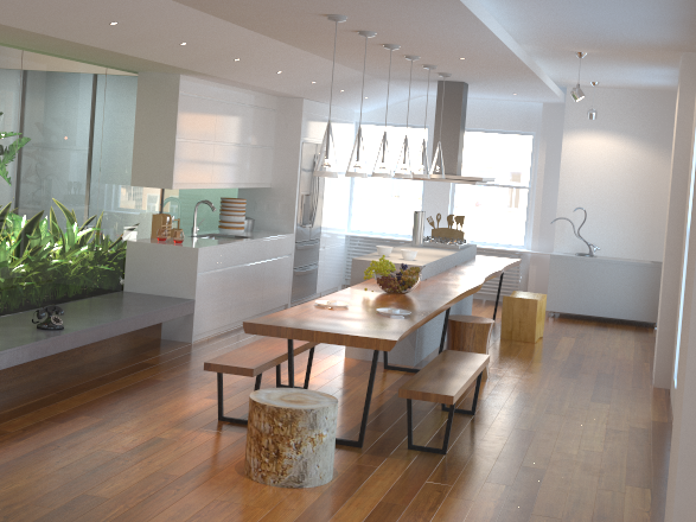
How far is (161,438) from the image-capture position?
603cm

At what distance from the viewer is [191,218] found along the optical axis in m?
10.4

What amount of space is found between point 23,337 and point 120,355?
5.13 ft

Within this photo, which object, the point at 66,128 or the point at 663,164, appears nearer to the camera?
the point at 66,128

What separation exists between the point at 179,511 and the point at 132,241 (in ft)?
14.9

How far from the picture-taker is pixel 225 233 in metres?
10.7

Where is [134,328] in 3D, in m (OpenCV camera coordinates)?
(-1.60, 0.50, 7.90)

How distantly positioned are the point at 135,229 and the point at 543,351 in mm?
3908

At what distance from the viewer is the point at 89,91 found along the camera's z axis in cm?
822

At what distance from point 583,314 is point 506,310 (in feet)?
6.98

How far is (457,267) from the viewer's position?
10016 mm

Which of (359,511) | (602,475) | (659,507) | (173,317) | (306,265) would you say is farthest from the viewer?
(306,265)

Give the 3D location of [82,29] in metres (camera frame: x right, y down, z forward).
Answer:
(-1.62, -1.41, 6.34)

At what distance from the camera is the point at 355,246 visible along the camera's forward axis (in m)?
13.7

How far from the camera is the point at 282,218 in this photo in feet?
37.1

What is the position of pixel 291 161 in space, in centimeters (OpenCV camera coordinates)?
(-61, -106, 1125)

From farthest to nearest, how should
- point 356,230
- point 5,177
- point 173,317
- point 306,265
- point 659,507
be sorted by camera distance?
point 356,230
point 306,265
point 173,317
point 5,177
point 659,507

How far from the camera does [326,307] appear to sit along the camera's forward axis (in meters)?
6.71

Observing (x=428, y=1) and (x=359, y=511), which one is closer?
(x=359, y=511)

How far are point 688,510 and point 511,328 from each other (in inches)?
251

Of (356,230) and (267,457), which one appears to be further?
(356,230)

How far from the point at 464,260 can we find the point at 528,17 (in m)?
3.98

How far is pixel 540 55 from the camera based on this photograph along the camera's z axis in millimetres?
9308
